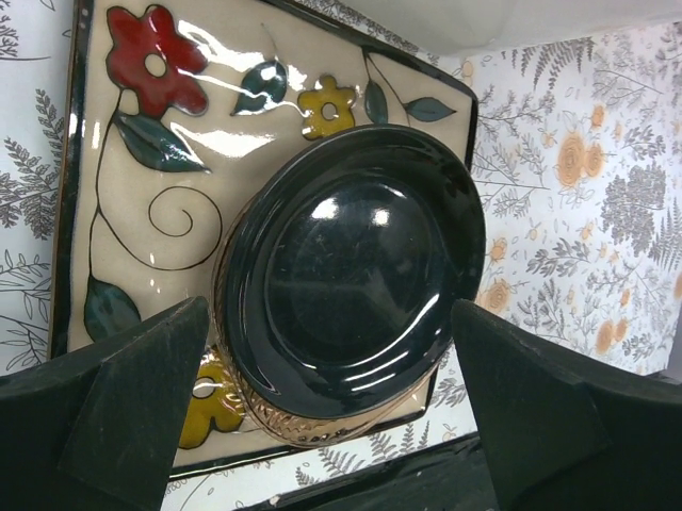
Question: At what distance from the camera does the spot at 162,104 appear? No need to be exact. Tell me briefly.
Answer: In camera coordinates, the spot at 162,104 has a depth of 16 centimeters.

Question: What's the range from the camera to the spot at 323,343? No need to be exact. Tell me briefly.
Answer: The spot at 323,343 sits 21 centimeters from the camera.

Question: What's the z-distance of the spot at 297,471 from the camera? No need to be exact. Tell me briefly.
Answer: Seen from the camera, the spot at 297,471 lies at a depth of 25 centimeters.

Question: So how far away from us is the spot at 130,139 in this picture? No need to be exact. Tell me briefly.
Answer: The z-distance from the camera to the spot at 130,139 is 16 centimeters.

